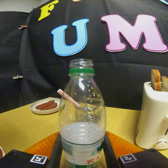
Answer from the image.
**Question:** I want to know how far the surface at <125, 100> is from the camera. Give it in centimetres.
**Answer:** Approximately 48.6 centimetres.

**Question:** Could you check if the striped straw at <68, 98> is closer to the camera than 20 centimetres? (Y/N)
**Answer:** Y.

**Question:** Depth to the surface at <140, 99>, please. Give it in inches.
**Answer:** Close to 17.4 inches.

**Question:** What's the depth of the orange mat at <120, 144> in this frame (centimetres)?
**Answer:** Maybe 8.6 centimetres.

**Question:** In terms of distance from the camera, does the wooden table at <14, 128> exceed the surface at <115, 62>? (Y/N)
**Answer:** N.

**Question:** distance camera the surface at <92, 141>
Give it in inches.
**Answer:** That's 3.4 inches.

